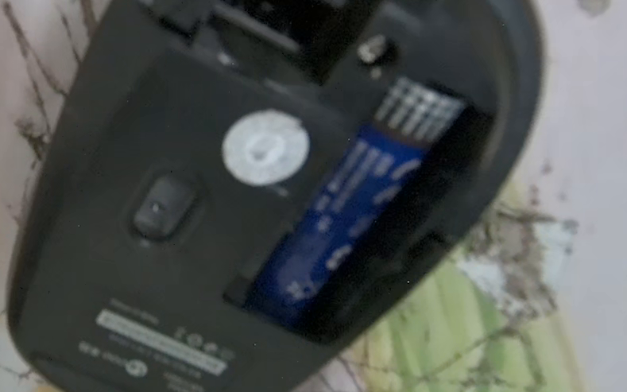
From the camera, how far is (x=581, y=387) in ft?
0.44

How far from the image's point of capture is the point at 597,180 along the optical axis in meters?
0.11

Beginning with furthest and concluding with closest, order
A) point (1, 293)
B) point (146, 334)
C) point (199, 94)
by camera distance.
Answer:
1. point (1, 293)
2. point (146, 334)
3. point (199, 94)

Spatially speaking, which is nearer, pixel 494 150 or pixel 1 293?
pixel 494 150

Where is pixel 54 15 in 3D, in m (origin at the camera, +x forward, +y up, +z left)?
(0.088, 0.031, 0.047)

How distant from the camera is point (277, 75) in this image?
2.58 inches

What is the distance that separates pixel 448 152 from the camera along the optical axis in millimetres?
79

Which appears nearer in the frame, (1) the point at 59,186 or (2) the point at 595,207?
(1) the point at 59,186

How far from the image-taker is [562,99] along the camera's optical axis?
0.349 ft

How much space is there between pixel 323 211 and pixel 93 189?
1.25 inches

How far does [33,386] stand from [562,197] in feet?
0.40

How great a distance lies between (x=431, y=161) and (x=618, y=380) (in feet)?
0.25

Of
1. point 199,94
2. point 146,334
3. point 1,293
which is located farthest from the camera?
point 1,293

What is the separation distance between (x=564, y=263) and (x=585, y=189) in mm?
14

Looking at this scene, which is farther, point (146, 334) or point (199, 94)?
point (146, 334)

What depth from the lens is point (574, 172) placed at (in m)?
0.11

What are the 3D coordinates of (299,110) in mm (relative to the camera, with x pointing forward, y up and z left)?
(67, 10, 2)

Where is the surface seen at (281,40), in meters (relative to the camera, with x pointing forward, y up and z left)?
(0.066, 0.018, 0.004)

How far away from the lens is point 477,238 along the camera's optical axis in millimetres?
117

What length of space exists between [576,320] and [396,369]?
3.4cm

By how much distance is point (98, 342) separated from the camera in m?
0.09

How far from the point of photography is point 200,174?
0.228 feet

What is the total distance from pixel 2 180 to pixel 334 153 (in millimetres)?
73
